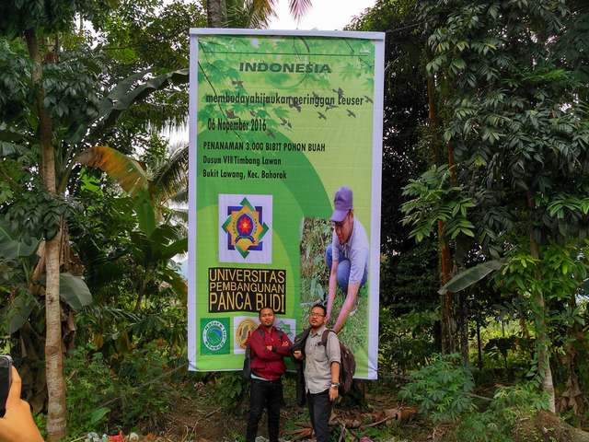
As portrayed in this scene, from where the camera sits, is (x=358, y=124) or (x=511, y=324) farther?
(x=511, y=324)

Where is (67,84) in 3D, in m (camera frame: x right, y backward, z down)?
(-2.09, -5.61, -1.26)

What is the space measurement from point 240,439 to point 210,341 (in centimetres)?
113

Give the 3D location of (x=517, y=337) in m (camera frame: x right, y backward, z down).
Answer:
(3.02, -8.27, 1.58)

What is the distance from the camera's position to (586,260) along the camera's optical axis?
6.38 metres

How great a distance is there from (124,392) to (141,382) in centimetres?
29

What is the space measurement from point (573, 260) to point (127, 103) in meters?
4.96

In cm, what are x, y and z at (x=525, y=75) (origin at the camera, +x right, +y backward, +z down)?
(227, -600, -142)

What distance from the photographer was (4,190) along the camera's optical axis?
17.9 feet

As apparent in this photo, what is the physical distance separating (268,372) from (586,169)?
3.55 metres

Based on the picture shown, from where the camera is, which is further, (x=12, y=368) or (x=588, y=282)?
(x=588, y=282)

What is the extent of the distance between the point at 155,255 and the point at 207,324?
6.94ft

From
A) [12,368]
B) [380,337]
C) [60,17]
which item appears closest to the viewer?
[12,368]

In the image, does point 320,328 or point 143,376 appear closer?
point 320,328

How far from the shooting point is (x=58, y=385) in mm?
5949

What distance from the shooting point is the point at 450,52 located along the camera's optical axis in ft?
20.2

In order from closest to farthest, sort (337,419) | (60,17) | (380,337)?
(60,17) → (337,419) → (380,337)

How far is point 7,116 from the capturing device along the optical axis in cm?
566

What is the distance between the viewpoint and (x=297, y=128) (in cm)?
634

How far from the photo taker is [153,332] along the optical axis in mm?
8109

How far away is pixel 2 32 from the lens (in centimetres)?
565

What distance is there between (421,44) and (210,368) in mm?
5816

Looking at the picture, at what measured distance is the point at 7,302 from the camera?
23.8 ft
